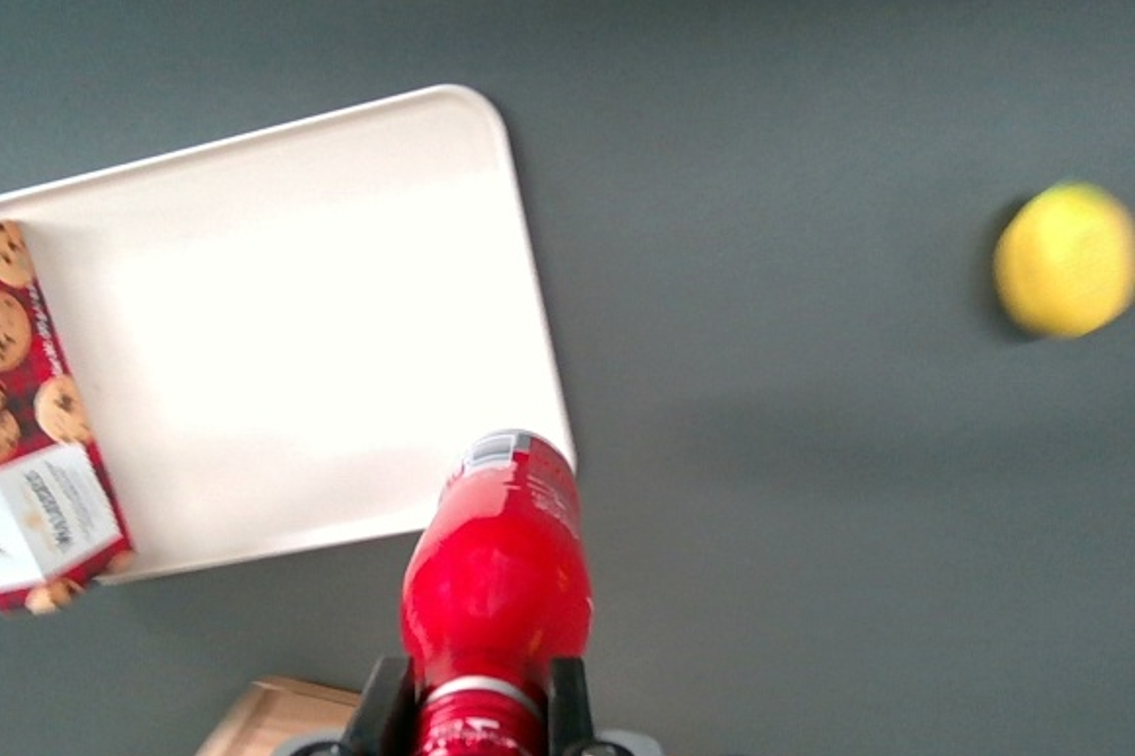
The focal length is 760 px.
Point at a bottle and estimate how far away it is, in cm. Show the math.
Pixel: (498, 586)
Edges: (407, 650), (579, 653)
Size in the image = sqrt((579 - 407)**2 + (653 - 650)**2) = 172 px
Real size ~ 3.9 cm
Depth = focal length * real size / size in the image = 760 * 3.9 / 172 = 17.2 cm
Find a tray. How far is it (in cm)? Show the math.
Pixel: (298, 310)
Edges: (82, 393), (538, 280)
Size in the image = sqrt((538 - 82)**2 + (393 - 280)**2) = 470 px
Real size ~ 31.4 cm
Depth = focal length * real size / size in the image = 760 * 31.4 / 470 = 50.8 cm
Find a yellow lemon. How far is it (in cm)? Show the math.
Pixel: (1067, 247)
Edges: (1064, 185), (1064, 335)
Size in the image = 335 - 185 = 150 px
Real size ~ 8.2 cm
Depth = focal length * real size / size in the image = 760 * 8.2 / 150 = 41.5 cm
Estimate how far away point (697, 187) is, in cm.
44.5
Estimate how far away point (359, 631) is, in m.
0.539
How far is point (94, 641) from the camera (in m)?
0.557
